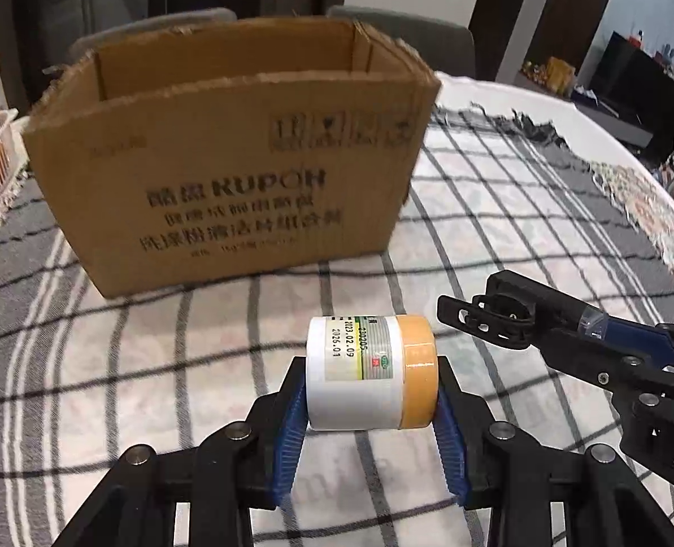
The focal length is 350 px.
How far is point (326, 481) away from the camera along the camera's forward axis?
0.557 feet

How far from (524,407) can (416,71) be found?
0.767ft

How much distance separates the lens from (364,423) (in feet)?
0.321

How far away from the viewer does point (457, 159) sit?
38.9 cm

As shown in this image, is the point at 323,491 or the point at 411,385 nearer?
the point at 411,385

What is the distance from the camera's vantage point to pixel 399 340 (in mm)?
101

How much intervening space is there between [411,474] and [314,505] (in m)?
0.059

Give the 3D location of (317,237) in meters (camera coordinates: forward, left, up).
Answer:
(0.238, 0.014, 0.024)

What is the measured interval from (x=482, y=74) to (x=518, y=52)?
51.8 cm

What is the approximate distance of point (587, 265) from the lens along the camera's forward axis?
30.3 cm

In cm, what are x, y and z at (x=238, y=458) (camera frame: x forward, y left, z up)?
(7.2, 2.4, -4.4)

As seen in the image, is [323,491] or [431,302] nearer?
[323,491]

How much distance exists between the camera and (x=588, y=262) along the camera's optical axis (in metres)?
0.305

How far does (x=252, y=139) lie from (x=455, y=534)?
0.244 metres

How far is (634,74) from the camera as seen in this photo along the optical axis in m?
1.932

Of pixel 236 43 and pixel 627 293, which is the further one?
pixel 627 293

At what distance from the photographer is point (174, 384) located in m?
0.195

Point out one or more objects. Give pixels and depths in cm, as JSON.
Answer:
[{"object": "checked cloth", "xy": [492, 211], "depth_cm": 33.3}, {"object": "small white jar", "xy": [370, 372], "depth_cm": 9.6}, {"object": "cardboard box", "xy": [238, 161], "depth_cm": 17.0}]
